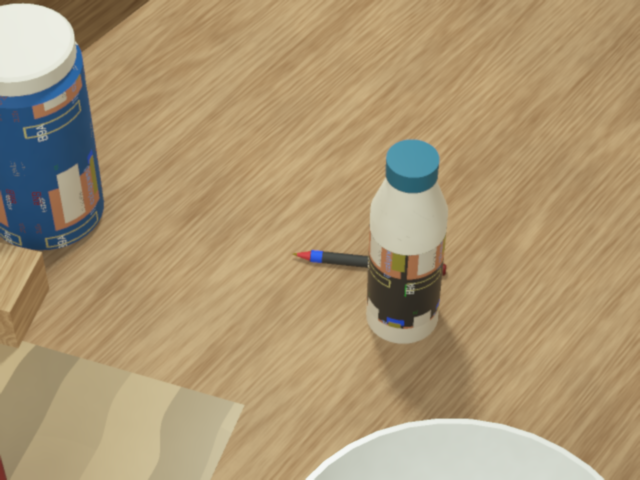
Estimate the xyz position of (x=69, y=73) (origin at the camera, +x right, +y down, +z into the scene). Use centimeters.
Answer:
(-14.9, -9.9, 92.1)

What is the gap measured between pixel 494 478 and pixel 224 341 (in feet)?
0.667

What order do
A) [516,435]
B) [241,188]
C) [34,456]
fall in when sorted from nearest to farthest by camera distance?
1. [516,435]
2. [34,456]
3. [241,188]

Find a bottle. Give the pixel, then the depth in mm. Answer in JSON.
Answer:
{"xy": [406, 245], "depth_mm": 891}

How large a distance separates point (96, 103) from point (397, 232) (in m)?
0.310

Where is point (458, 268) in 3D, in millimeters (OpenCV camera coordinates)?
(89, 18, 1001)

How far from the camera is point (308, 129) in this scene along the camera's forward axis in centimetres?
108.4

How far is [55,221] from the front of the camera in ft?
3.231

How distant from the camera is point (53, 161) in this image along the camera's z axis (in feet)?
3.106

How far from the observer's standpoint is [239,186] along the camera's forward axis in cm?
104.8

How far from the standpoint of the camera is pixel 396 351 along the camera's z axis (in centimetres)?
95.7

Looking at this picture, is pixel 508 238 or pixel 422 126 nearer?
pixel 508 238

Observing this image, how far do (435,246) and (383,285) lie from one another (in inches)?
1.77

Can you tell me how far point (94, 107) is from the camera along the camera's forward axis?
1.098 m

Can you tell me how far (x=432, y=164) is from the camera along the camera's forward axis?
2.842 ft

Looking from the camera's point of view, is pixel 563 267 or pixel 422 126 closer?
pixel 563 267

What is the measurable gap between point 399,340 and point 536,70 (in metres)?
0.271

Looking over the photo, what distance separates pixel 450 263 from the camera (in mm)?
1004
